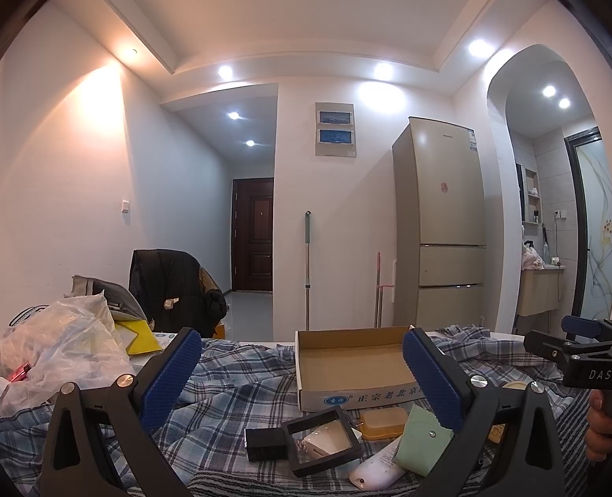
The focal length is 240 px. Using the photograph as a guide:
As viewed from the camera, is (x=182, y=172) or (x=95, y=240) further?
(x=182, y=172)

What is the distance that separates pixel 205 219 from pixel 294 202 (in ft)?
6.698

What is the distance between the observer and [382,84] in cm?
176.4

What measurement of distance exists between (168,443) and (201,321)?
1312 millimetres

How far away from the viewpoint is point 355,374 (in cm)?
35.1

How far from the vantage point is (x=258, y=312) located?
10.314ft

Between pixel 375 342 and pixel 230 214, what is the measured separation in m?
4.410

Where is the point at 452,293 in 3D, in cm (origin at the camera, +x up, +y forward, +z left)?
(-26.6, 127.9, -90.5)

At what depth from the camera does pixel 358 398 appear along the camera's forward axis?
261mm

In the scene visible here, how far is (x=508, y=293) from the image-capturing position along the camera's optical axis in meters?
1.324

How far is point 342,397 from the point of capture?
25.9cm

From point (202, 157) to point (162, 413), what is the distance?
3.615 m

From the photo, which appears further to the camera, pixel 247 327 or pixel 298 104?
pixel 247 327

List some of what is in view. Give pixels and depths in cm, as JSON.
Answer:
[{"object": "black jacket", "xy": [172, 294], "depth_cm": 130.0}, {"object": "tall beige refrigerator", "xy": [445, 229], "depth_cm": 127.5}, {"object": "wall panel", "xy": [334, 129], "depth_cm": 177.9}, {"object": "dark wooden door", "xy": [253, 234], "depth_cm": 443.2}]

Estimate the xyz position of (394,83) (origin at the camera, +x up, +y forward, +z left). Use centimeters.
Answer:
(154.4, 175.8, -82.3)

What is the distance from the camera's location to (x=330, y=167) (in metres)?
1.790

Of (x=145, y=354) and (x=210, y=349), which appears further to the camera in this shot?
(x=210, y=349)

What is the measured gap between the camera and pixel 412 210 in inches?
55.43
